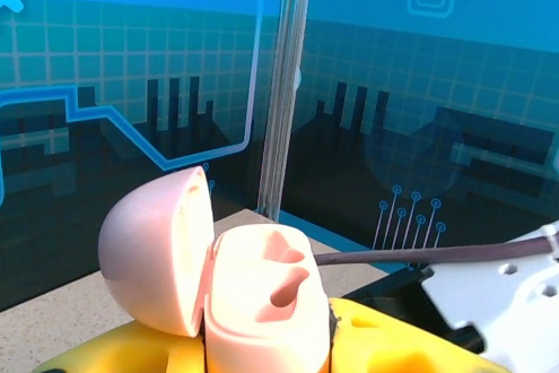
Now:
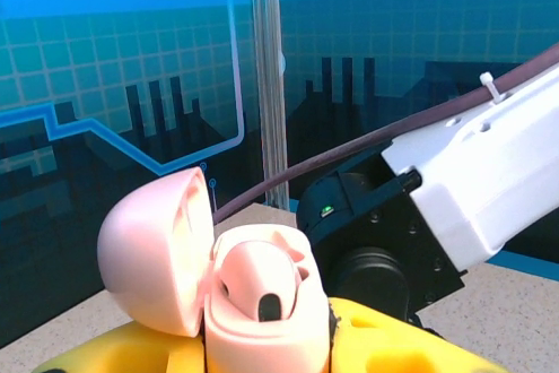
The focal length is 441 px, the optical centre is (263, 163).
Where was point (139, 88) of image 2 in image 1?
[160, 83]
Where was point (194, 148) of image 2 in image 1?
[200, 148]
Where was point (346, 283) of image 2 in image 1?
hidden
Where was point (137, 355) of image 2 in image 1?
on the gripper
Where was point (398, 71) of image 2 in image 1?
[409, 110]
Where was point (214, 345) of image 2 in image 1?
on the gripper
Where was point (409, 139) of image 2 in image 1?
moved
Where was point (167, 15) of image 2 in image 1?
[199, 16]
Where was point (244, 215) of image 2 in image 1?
[235, 220]
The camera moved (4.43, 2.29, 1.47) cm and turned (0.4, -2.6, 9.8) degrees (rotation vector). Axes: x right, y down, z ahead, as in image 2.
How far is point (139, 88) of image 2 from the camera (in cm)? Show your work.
Match in image 1: (160, 83)
Lens distortion: small
Without the rotation = (160, 83) rotated by (-0.4, 2.6, -9.8) degrees = (169, 104)
Disparity in x = 169 - 139 = 30 px
Pixels from centre = 169 - 263 = -94 px
Depth = (focal length × move right - pixels from centre × move ahead) / disparity = (441 × 4.43 - (-94) × 1.47) / 30 = (1953.63 - (-138.18)) / 30 = 2091.81 / 30 = 69.7 cm
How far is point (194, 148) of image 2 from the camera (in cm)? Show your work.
Match in image 1: (200, 148)
Lens distortion: small
Without the rotation = (200, 148) rotated by (-0.4, 2.6, -9.8) degrees = (219, 160)
Disparity in x = 219 - 194 = 25 px
Pixels from centre = 219 - 263 = -44 px
Depth = (focal length × move right - pixels from centre × move ahead) / disparity = (441 × 4.43 - (-44) × 1.47) / 25 = (1953.63 - (-64.68)) / 25 = 2018.31 / 25 = 80.7 cm
